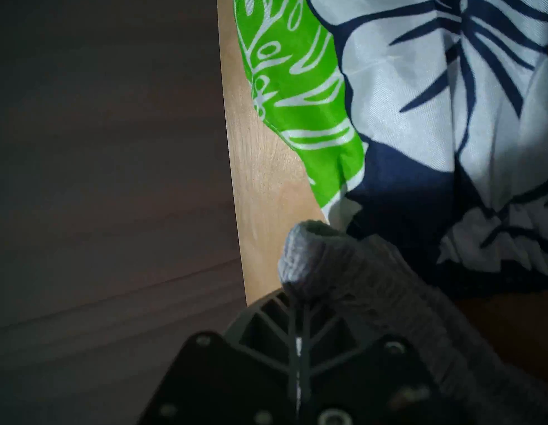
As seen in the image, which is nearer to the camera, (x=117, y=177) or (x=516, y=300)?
(x=516, y=300)

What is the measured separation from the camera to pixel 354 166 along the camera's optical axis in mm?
95

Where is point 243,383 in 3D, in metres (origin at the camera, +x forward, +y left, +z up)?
(0.061, 0.007, -0.040)

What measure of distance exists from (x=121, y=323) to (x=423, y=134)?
38.32 inches

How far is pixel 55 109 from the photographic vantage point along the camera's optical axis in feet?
1.876

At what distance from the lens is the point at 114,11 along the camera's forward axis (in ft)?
1.795

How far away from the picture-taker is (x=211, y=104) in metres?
0.747

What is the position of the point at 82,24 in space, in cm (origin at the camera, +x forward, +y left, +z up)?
(52.7, 43.8, 42.0)

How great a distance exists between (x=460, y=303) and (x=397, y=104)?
7.4 cm

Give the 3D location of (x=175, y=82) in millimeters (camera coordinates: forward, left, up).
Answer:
(684, 256, 334)

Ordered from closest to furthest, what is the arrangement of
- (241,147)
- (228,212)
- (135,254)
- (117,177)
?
(241,147) < (117,177) < (135,254) < (228,212)

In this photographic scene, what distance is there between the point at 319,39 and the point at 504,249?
9.3 cm

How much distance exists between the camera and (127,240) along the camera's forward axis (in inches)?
29.73

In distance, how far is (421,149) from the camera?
0.071 meters

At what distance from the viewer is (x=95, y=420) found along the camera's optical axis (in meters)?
0.849

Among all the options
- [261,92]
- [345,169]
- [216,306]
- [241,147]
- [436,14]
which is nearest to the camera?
[436,14]

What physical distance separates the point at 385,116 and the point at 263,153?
0.454 ft

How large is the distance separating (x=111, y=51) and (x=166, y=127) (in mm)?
222

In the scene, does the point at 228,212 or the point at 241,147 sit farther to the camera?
the point at 228,212

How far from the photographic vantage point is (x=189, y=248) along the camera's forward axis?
2.796 feet

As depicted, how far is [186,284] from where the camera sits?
2.892 ft

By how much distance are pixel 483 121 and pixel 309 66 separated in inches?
2.73

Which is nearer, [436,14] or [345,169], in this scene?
[436,14]
